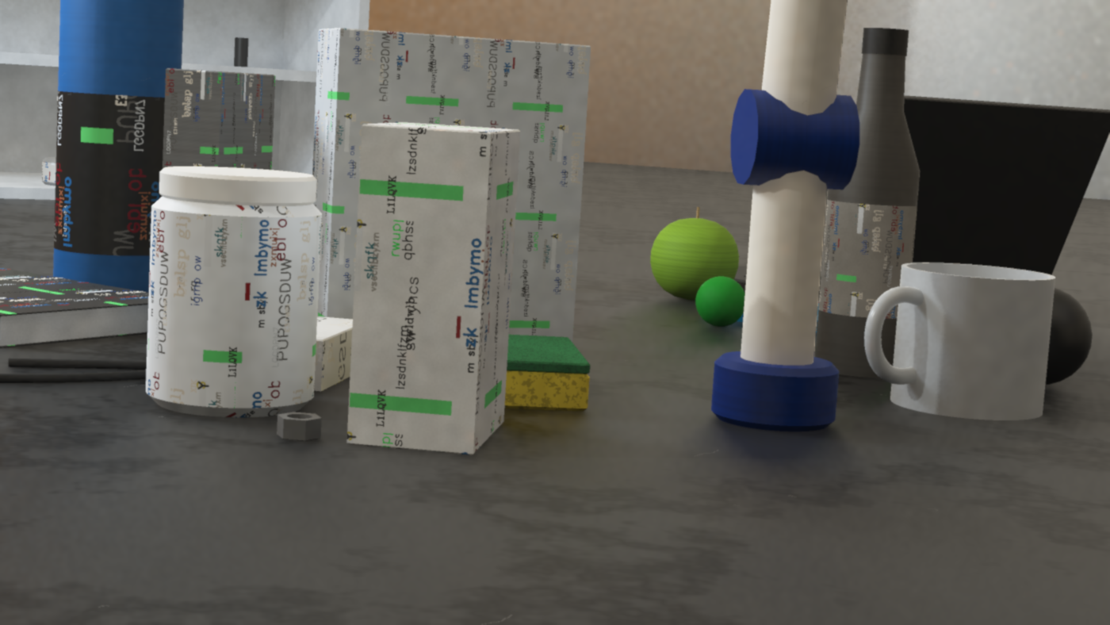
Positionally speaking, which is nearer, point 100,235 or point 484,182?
point 484,182

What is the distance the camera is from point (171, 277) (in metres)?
0.910

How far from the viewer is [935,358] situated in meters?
1.055

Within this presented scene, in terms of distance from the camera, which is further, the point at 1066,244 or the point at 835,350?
the point at 1066,244

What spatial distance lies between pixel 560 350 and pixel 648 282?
0.682 meters

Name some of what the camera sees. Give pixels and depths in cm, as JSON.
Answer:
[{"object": "mug", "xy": [966, 340], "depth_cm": 104.5}, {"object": "box", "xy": [432, 285], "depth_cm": 85.1}]

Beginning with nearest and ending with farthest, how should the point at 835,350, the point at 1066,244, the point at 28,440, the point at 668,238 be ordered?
the point at 28,440 → the point at 835,350 → the point at 668,238 → the point at 1066,244

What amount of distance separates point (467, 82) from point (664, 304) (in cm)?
45.5

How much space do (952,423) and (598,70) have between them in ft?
12.093

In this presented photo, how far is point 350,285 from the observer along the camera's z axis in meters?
1.126

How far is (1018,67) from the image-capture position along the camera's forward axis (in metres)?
4.326

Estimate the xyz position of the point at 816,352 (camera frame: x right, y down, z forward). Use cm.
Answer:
(17.8, 2.7, 121.5)

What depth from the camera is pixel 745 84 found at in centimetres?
453.2

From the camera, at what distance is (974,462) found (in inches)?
36.08

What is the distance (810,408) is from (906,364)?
0.128 meters

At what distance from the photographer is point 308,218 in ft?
3.026

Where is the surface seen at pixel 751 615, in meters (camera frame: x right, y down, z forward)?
(0.068, 0.105, 0.619)

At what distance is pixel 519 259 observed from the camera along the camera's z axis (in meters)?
1.162
